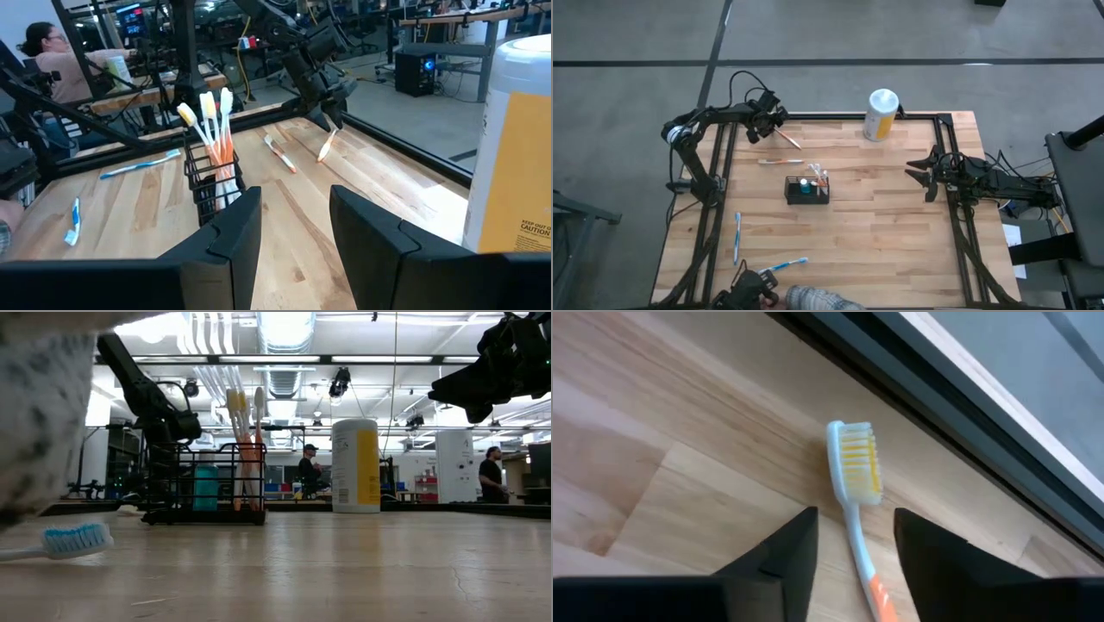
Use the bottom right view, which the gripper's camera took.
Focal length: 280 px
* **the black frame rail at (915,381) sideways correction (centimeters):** 2 to the right
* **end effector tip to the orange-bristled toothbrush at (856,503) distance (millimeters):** 7
